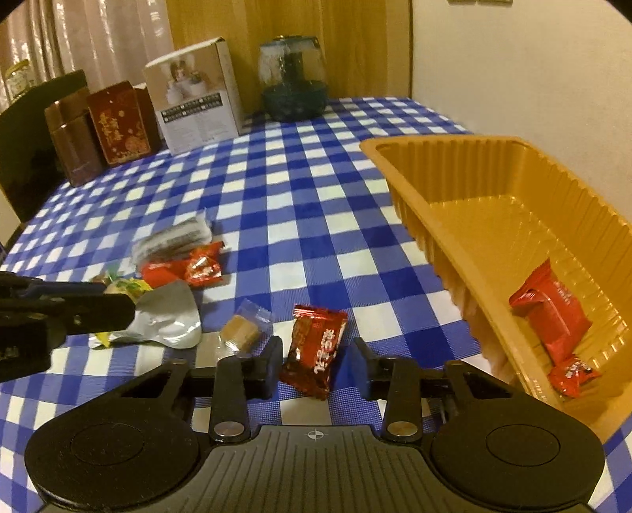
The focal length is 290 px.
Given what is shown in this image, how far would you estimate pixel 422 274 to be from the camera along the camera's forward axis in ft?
0.700

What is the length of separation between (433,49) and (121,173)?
0.654 m

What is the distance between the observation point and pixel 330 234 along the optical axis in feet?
0.838

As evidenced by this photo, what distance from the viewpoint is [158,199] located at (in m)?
0.347

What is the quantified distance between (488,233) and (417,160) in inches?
3.71

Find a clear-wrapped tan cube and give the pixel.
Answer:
(239, 334)

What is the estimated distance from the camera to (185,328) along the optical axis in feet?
0.639

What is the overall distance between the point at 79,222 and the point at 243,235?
0.984 ft

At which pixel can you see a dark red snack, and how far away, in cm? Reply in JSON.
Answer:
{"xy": [314, 349], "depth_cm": 16.4}

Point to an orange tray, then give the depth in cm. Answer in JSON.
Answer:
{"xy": [494, 174], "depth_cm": 26.5}

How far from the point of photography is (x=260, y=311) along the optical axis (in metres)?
0.197

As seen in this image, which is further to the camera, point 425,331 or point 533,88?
point 533,88

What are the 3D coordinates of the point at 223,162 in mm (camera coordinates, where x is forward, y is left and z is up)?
(395, 131, 159)

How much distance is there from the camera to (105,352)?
0.615 ft

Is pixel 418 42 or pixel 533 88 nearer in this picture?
pixel 533 88

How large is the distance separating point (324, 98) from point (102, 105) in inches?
16.53

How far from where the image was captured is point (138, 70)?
983mm

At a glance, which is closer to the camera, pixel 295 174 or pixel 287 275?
pixel 287 275

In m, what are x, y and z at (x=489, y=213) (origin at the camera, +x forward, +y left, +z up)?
(0.258, -0.178, 0.060)

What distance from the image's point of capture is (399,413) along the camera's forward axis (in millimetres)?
63
